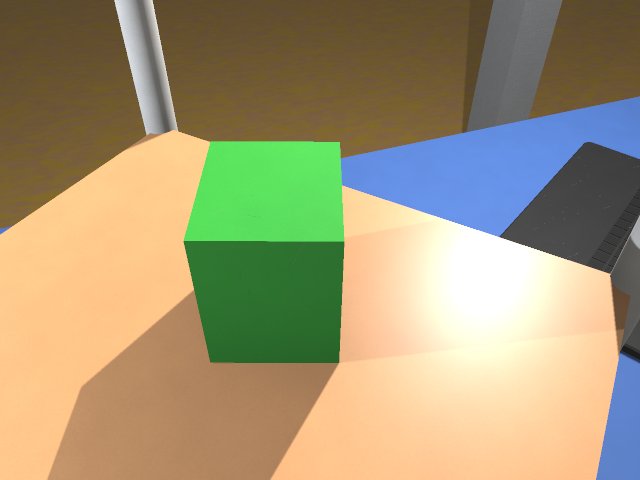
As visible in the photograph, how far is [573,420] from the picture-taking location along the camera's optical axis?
194mm

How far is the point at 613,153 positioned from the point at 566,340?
2.329 feet

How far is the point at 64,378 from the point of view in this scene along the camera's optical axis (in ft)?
0.68

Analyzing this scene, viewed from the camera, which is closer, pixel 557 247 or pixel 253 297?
pixel 253 297

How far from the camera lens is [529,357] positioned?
213mm

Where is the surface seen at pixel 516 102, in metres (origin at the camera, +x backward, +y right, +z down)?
(-1.674, 0.593, -0.415)

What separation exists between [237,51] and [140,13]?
2488mm

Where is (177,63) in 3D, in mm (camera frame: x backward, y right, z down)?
(-2533, -650, -805)

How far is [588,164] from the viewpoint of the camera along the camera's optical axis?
0.80 meters

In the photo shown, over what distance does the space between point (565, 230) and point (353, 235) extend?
51.8cm

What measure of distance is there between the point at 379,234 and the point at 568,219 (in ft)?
1.74

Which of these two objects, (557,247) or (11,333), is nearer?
(11,333)

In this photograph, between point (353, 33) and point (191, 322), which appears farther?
point (353, 33)

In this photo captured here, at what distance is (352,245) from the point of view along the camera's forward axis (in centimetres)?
26.0

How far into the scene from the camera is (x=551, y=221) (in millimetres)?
706

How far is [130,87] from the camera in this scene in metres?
2.36

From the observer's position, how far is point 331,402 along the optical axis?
19.9 cm
